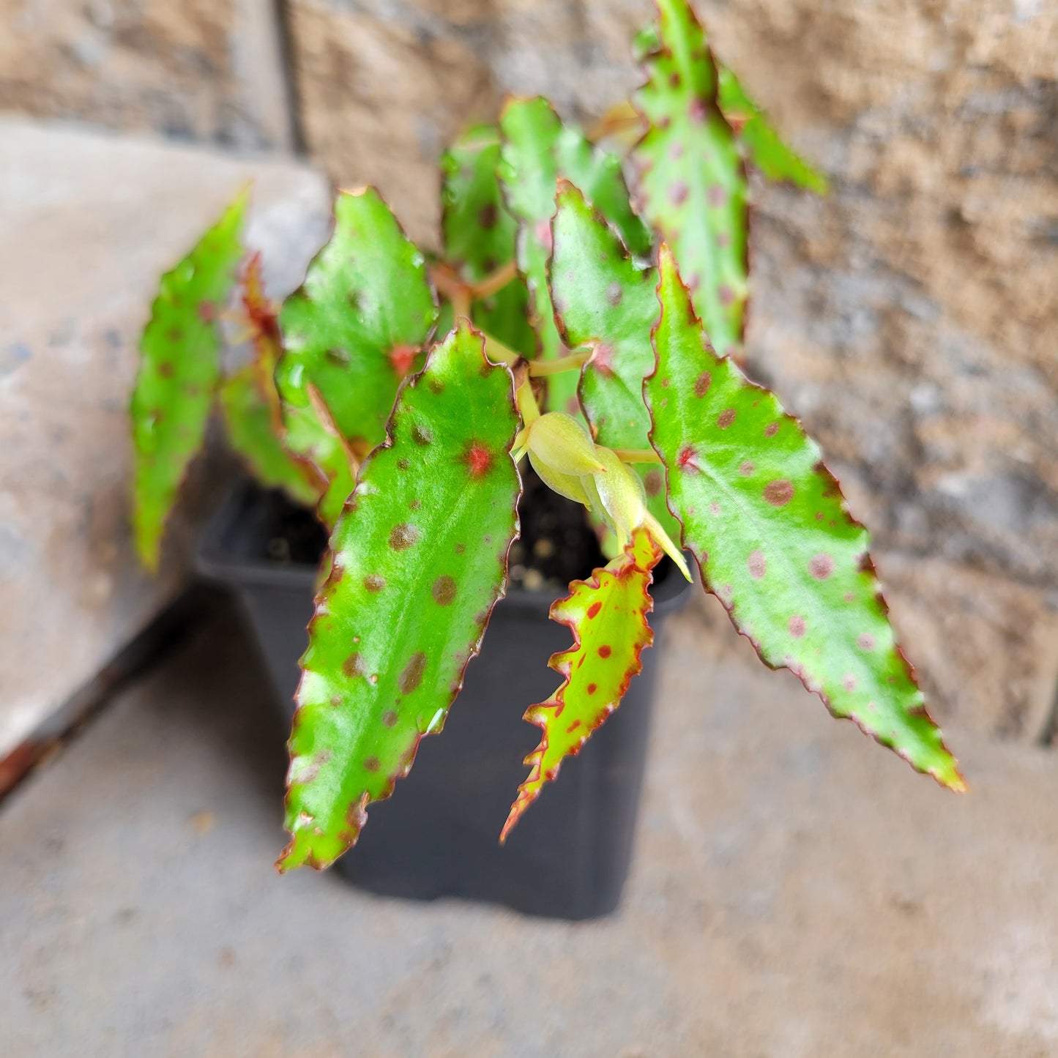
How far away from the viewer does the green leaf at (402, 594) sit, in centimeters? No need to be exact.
About 19 cm
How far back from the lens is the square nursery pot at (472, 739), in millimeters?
About 254 mm
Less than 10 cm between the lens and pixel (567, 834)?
No
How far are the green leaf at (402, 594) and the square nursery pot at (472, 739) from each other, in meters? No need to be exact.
About 0.07 m
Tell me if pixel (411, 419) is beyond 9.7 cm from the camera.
Yes
